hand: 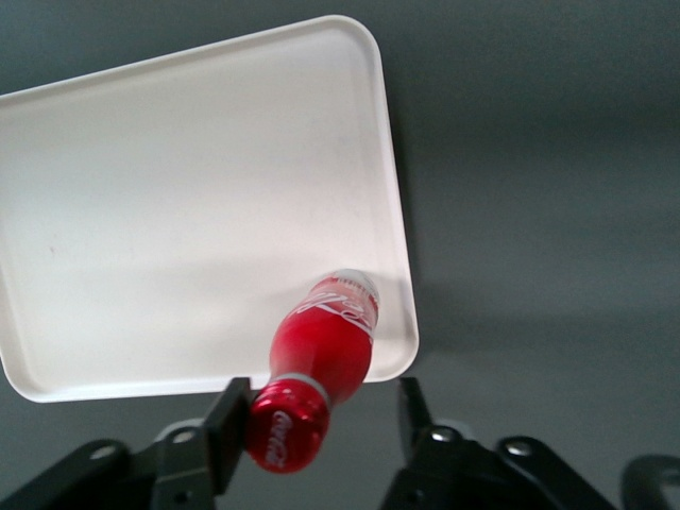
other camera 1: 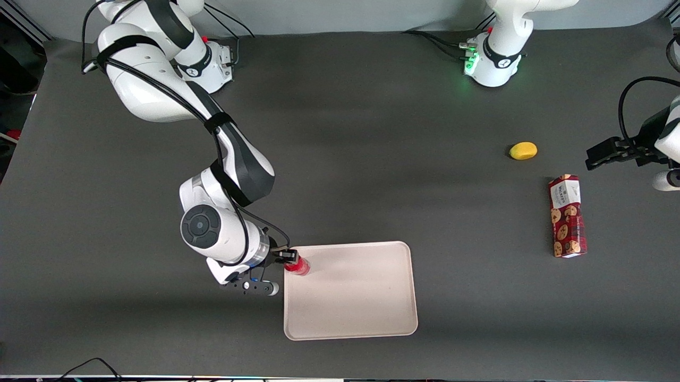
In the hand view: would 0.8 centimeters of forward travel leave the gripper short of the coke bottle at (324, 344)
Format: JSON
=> {"answer": true}
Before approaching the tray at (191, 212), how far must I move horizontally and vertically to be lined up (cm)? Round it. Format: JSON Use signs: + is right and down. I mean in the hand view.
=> {"right_cm": -11, "down_cm": -6}
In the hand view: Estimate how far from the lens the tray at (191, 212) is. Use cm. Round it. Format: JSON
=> {"answer_cm": 33}
